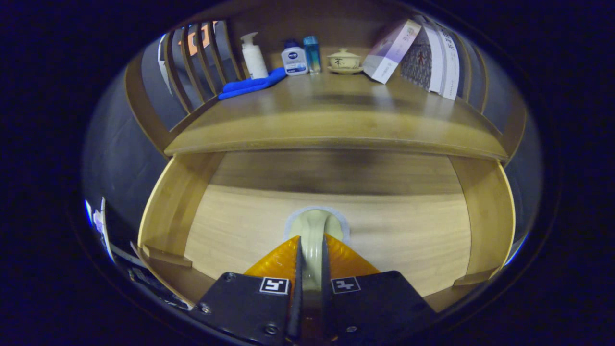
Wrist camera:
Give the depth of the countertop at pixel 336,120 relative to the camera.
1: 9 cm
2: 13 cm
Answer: 2
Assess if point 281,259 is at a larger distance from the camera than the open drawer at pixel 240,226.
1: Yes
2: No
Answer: 2
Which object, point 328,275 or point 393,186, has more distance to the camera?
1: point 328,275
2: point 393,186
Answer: 2
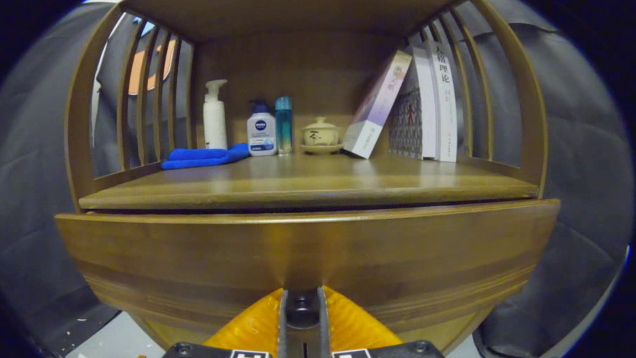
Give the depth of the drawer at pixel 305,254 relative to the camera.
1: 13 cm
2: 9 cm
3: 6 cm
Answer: 1
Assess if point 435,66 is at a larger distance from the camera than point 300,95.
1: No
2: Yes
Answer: 1
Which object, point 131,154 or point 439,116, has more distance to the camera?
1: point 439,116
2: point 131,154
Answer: 1
